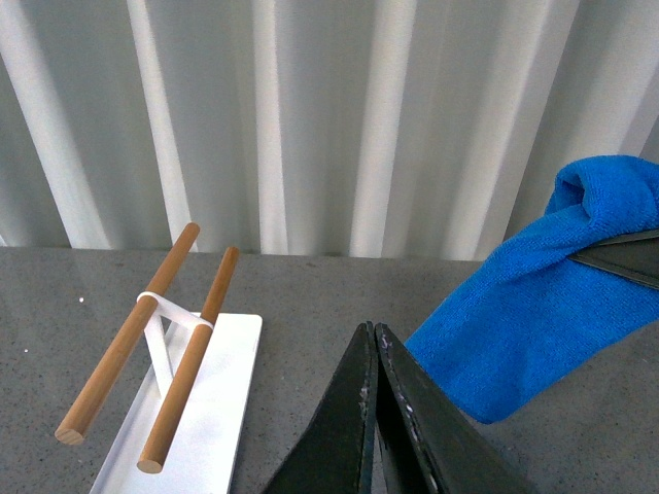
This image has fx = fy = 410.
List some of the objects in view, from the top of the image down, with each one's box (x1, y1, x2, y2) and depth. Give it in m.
- white curtain: [0, 0, 659, 259], 0.568 m
- white board: [91, 314, 263, 494], 0.348 m

